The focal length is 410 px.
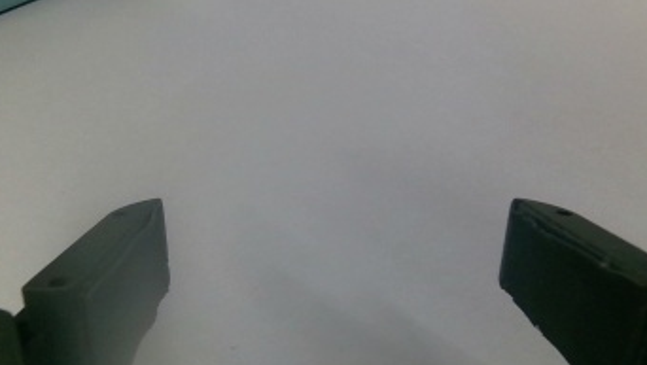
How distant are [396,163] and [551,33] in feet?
0.451

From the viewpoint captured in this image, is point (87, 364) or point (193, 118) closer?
point (87, 364)

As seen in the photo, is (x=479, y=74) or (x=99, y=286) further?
(x=479, y=74)

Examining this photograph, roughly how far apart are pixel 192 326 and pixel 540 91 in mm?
192

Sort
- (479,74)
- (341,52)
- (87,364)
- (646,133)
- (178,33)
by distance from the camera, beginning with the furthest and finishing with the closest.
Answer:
(178,33)
(341,52)
(479,74)
(646,133)
(87,364)

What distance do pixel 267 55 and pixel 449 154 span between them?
124mm

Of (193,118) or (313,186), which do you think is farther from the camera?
(193,118)

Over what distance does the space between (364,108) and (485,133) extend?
0.057 meters

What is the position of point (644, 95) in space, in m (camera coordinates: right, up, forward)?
(0.150, 0.041, 0.204)

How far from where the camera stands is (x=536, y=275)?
87 millimetres

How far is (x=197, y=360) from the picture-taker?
131 millimetres

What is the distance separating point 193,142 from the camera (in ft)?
0.652

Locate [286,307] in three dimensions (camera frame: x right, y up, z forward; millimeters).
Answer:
(-13, -44, 142)

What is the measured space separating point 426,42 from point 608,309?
201 millimetres

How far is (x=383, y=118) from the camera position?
0.202 meters

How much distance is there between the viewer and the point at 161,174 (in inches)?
7.32

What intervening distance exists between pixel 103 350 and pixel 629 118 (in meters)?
0.224

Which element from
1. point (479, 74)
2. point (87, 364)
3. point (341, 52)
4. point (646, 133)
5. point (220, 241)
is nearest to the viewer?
point (87, 364)

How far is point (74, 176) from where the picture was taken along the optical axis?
18.7 centimetres

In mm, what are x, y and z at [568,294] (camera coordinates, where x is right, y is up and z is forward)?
(45, -21, 79)

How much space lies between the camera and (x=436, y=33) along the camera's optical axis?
25.0 cm

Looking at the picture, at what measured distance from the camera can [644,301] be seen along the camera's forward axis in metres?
0.065

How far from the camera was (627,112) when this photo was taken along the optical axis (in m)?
0.197
